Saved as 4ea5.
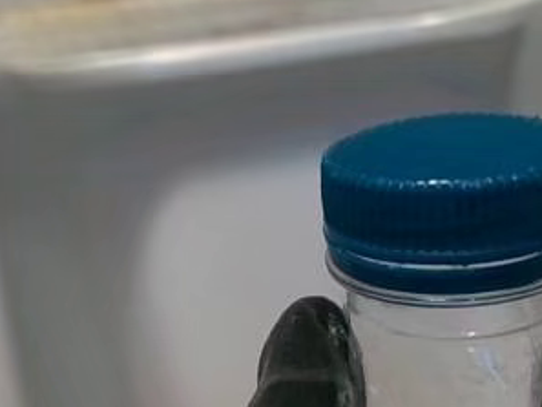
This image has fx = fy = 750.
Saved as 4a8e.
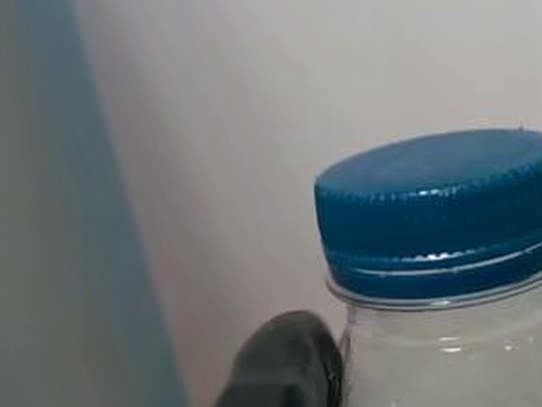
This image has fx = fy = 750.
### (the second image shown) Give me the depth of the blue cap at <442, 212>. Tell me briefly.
7.5 cm.

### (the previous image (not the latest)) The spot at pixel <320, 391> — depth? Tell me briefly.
Roughly 7.6 cm from the viewpoint.

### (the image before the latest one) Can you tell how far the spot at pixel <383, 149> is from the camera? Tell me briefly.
7.9 cm from the camera.

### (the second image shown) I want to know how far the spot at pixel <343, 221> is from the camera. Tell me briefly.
Somewhere near 8.3 cm.

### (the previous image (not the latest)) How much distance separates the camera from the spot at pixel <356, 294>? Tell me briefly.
Approximately 7.7 cm.

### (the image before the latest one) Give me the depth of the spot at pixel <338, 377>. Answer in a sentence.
It's about 7.9 cm away.

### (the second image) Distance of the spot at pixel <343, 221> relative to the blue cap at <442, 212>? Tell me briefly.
~1.2 cm

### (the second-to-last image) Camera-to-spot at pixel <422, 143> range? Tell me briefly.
Approximately 7.9 cm.

